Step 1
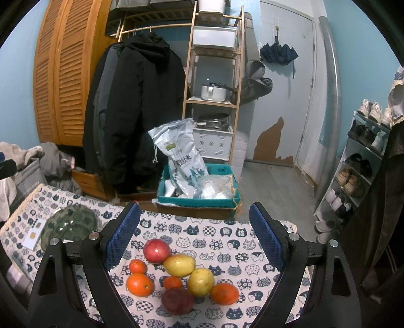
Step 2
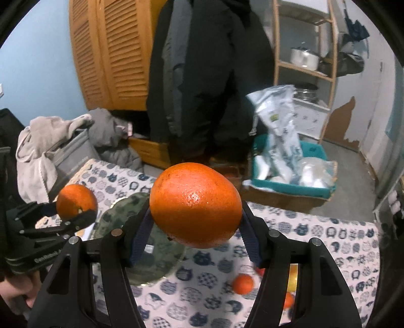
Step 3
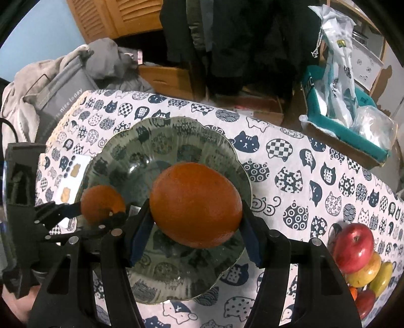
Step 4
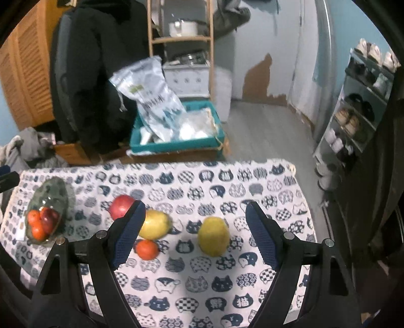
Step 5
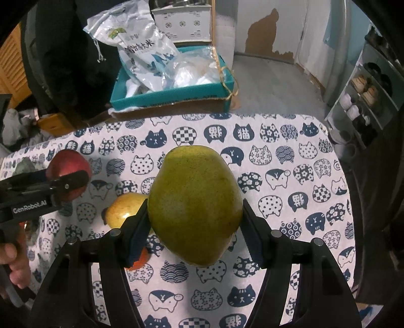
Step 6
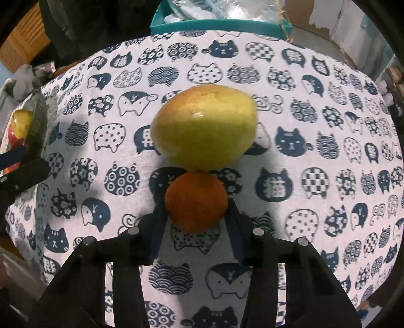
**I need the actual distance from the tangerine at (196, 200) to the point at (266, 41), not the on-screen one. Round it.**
~0.23 metres

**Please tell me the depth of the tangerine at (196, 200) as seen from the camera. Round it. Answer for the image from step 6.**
Depth: 0.10 metres.

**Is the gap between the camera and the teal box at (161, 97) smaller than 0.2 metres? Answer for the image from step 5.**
No

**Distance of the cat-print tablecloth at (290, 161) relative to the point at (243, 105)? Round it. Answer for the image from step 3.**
Just about 0.48 metres.

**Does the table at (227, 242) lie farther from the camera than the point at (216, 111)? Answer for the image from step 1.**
No

